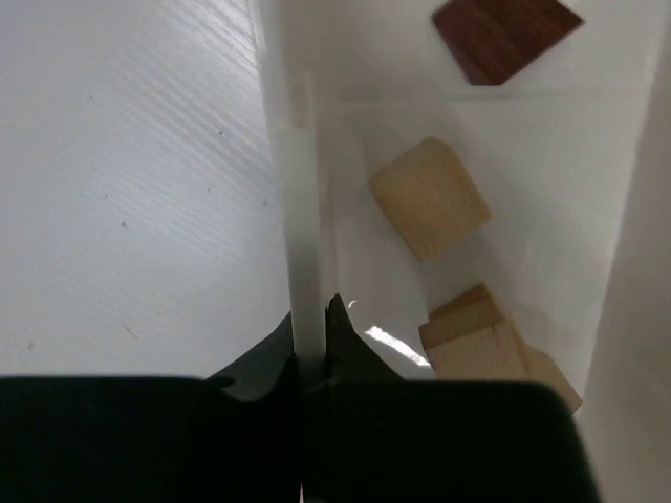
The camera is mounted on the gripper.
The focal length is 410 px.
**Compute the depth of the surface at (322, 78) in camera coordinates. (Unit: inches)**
Approximately 6.3 in.

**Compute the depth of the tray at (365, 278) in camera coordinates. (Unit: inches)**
Approximately 7.6 in.

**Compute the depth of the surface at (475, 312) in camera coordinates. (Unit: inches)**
Approximately 6.7 in.

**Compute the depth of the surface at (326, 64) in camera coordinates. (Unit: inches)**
Approximately 6.2 in.

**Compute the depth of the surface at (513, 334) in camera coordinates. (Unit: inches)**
Approximately 6.2 in.

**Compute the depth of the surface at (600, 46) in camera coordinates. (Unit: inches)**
Approximately 6.0 in.

